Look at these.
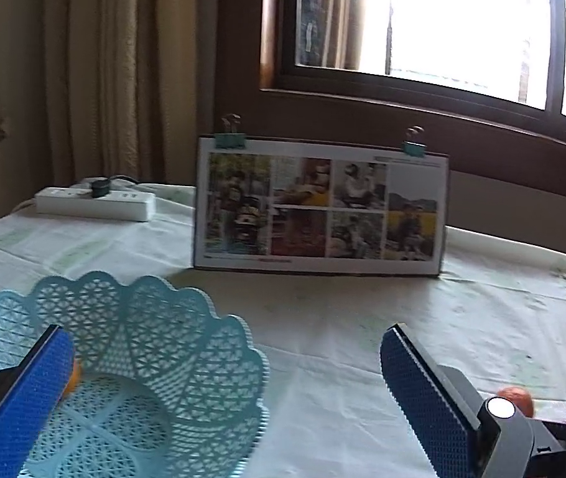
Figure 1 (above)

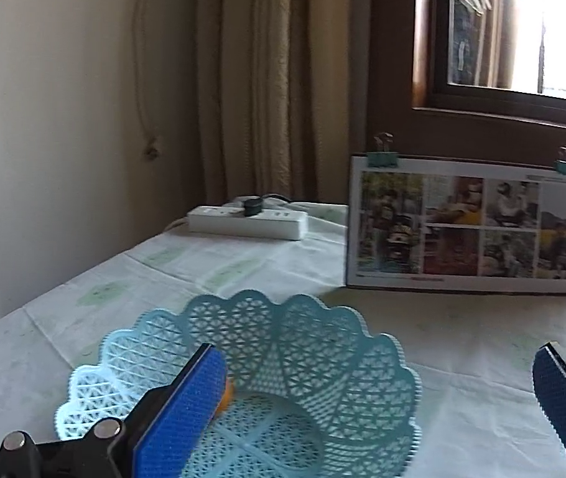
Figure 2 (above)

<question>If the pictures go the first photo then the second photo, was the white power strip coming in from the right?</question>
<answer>no</answer>
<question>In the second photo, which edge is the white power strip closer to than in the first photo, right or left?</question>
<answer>right</answer>
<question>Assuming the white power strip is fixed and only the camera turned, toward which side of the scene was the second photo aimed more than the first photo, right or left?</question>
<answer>left</answer>
